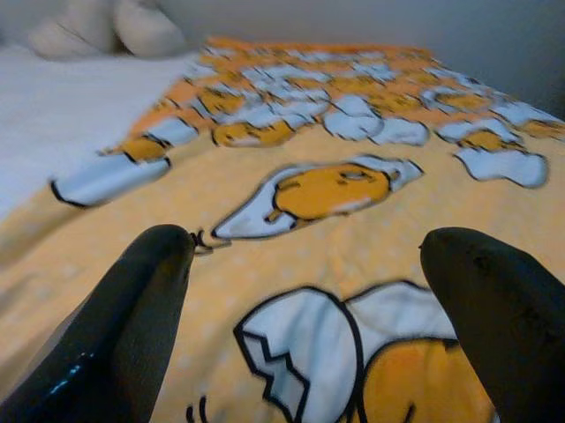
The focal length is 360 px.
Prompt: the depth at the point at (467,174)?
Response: 45.7 centimetres.

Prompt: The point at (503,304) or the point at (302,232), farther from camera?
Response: The point at (302,232).

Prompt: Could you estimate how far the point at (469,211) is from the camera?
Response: 39.1 centimetres.

